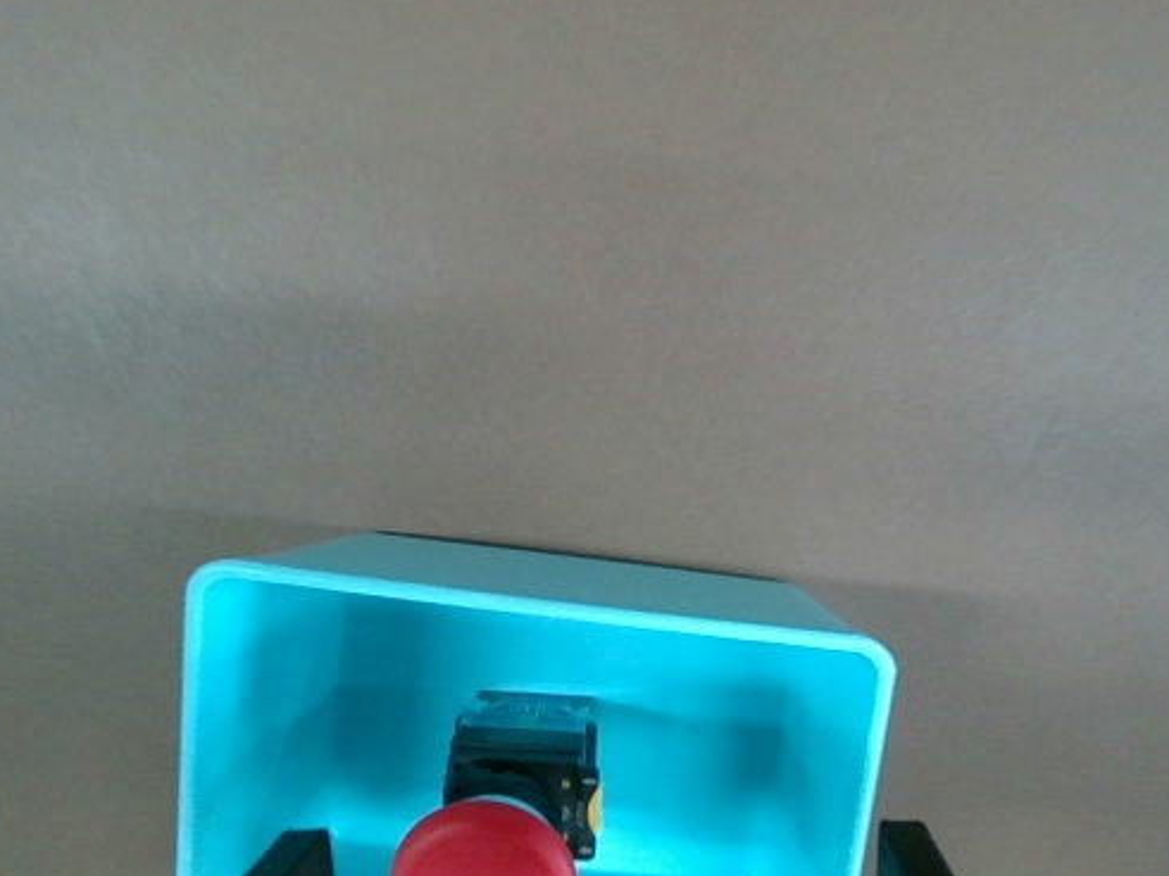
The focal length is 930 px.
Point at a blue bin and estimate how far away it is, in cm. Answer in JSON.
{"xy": [336, 655], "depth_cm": 25.9}
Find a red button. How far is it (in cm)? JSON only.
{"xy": [484, 874], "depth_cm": 18.3}
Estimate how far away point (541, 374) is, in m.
0.25
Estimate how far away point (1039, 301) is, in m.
0.25
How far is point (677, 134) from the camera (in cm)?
24.1
